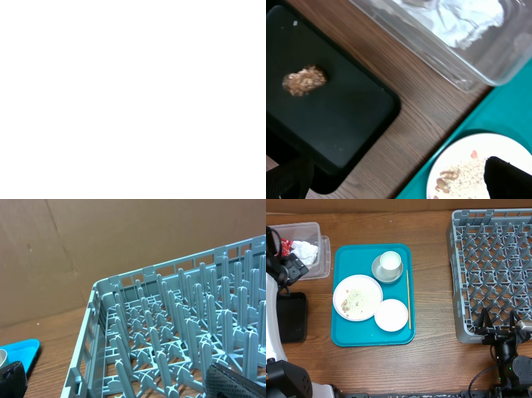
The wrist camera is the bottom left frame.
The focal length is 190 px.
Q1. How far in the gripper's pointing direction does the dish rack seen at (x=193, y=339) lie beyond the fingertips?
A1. 166 millimeters

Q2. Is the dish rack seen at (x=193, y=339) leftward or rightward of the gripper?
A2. right

